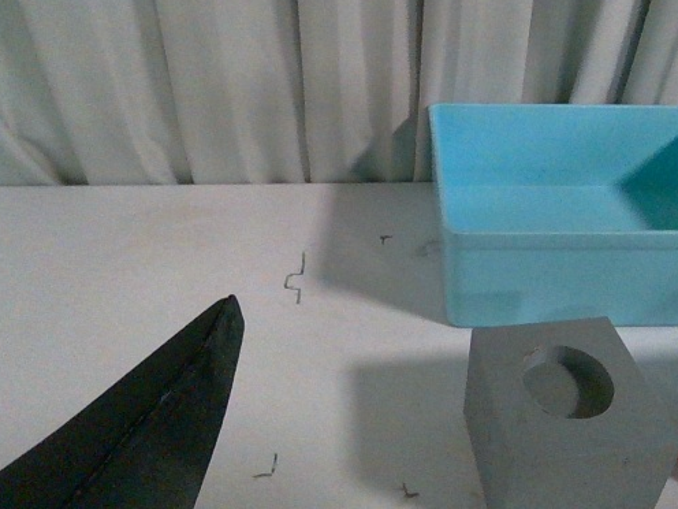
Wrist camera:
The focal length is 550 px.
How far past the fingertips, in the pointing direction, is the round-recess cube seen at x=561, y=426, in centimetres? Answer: 10.2 centimetres
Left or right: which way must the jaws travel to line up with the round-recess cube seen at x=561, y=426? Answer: right
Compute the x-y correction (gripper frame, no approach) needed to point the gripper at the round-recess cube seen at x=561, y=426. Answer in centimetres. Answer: right: 7.2 centimetres, then down: 17.4 centimetres
